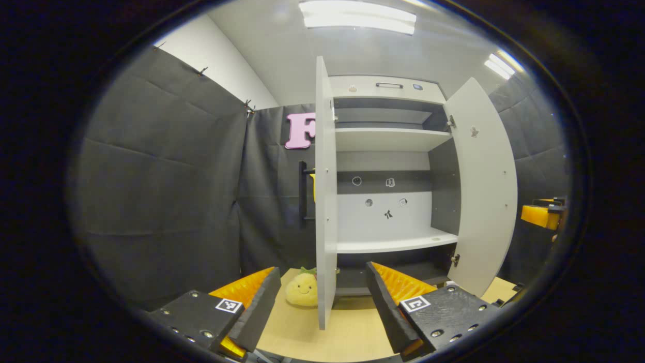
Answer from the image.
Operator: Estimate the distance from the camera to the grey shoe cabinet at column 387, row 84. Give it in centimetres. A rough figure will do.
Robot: 54 cm
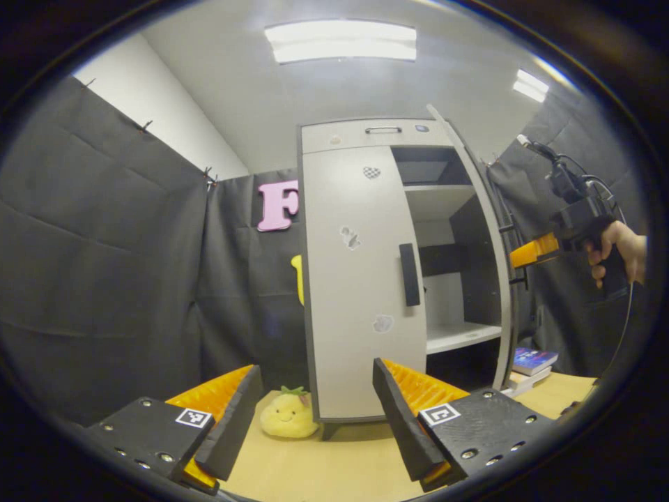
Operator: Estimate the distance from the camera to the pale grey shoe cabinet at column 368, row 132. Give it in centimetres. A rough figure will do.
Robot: 60 cm
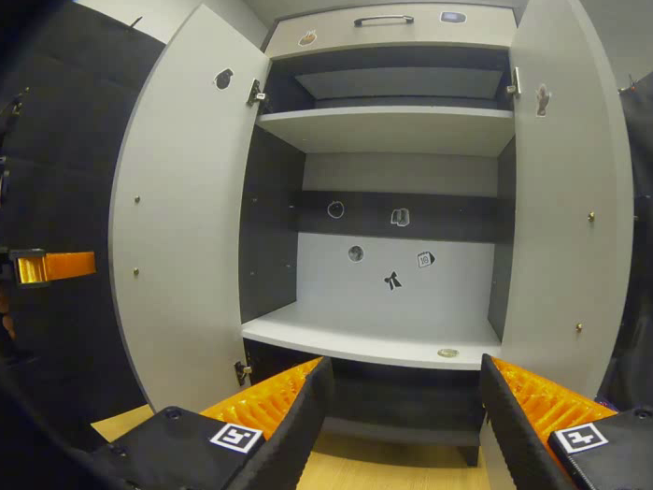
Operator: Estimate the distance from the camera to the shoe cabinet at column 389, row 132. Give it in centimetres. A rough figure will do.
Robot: 53 cm
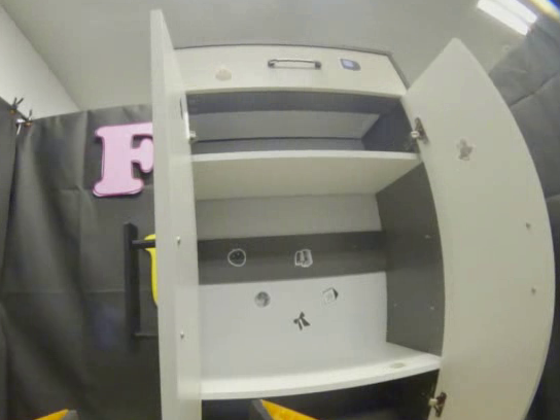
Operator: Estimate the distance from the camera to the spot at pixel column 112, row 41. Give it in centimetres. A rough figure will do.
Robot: 188 cm
